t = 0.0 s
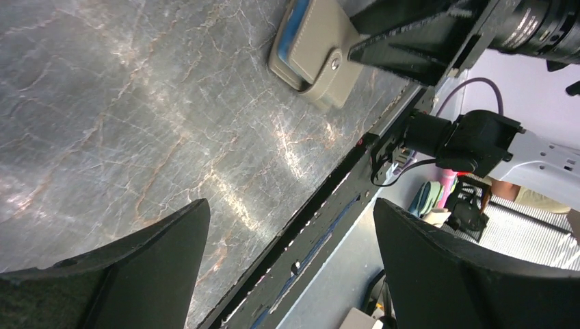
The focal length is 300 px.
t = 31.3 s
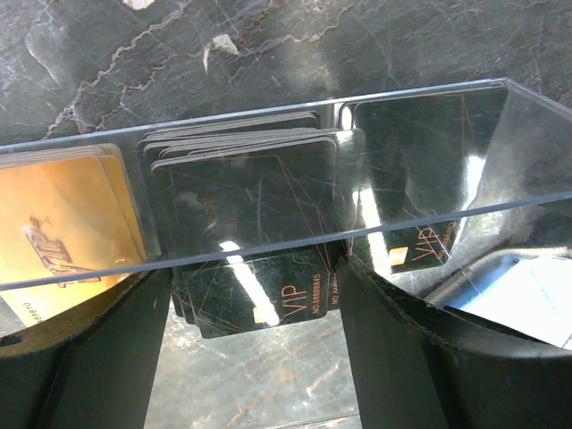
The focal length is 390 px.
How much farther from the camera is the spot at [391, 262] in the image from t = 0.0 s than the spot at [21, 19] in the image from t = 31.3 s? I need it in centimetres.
2.5 centimetres.
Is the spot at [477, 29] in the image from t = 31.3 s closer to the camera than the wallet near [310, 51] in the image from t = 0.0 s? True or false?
True.
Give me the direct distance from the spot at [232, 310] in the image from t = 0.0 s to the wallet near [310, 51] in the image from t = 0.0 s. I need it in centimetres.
About 27.9 centimetres.
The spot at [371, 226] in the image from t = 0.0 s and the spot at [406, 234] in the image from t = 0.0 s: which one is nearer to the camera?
The spot at [406, 234] in the image from t = 0.0 s.
